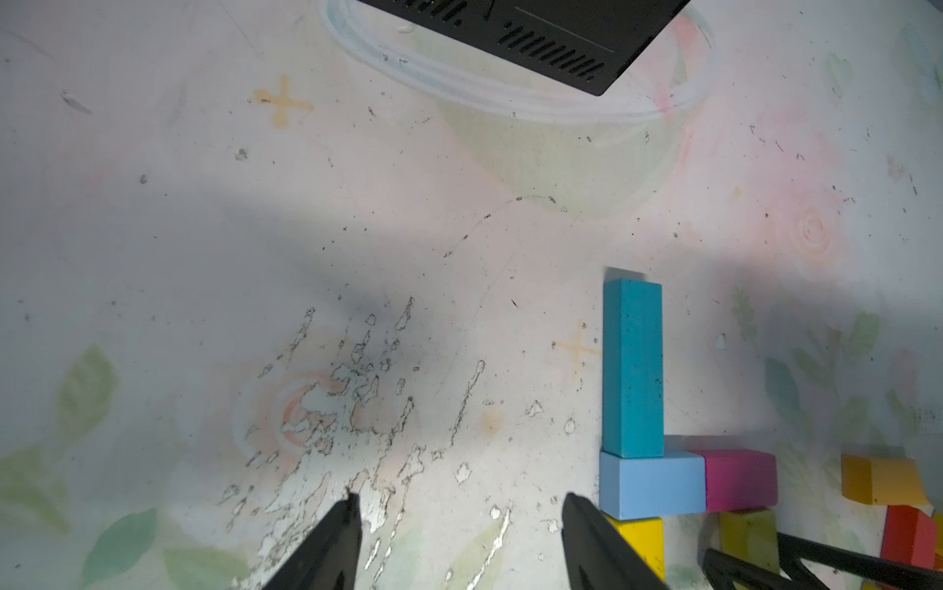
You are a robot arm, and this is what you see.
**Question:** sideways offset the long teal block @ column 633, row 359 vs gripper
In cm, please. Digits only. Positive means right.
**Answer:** 9.0

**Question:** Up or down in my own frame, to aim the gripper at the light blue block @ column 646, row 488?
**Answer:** down

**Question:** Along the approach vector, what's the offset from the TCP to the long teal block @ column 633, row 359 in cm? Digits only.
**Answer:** 8.3

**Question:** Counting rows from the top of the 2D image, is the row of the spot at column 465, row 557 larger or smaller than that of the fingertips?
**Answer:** larger

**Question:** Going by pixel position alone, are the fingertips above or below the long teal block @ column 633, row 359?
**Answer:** below

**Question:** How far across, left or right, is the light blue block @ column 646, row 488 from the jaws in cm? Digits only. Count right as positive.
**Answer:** 9.4

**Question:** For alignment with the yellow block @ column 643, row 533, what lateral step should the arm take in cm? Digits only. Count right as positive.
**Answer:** 9.2

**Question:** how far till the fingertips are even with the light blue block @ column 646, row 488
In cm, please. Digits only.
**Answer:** 5.0

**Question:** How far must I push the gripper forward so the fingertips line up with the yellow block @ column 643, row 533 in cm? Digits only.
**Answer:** 3.9

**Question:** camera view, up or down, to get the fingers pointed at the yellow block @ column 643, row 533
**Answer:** down

